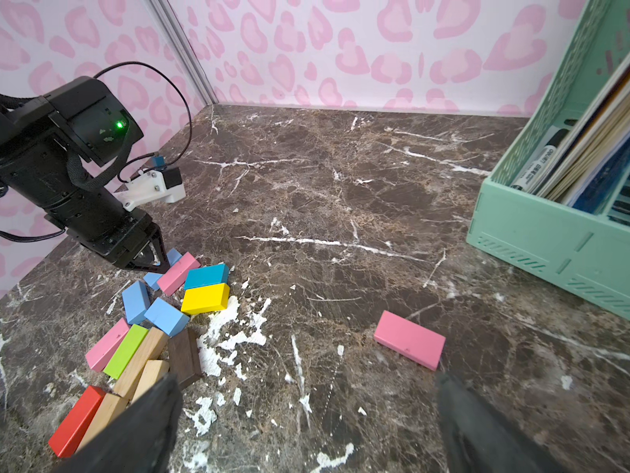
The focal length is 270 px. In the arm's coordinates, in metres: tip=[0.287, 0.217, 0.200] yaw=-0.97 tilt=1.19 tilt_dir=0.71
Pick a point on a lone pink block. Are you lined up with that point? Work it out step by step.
Lone pink block: at (408, 340)
Going straight down, the gripper lands at: (366, 445)
Gap right in the picture ≈ 0.053 m
Gap up in the picture ≈ 0.074 m
Picture right, in the arm's axes = (cos(yaw), sin(yaw)) = (cos(-0.97), sin(-0.97)) = (0.565, -0.825)
Picture up, in the arm's axes = (-sin(yaw), cos(yaw)) = (0.825, 0.565)
Move = gap right × picture right + gap up × picture up = 0.053 × (0.565, -0.825) + 0.074 × (0.825, 0.565) = (0.091, -0.002) m
New position = tip + move = (0.287, 0.217) + (0.091, -0.002) = (0.378, 0.215) m
Distance to move = √(0.091² + (-0.002)²) = 0.091 m
Lined up (within 0.02 m)? 0.091 ≥ 0.02, so no
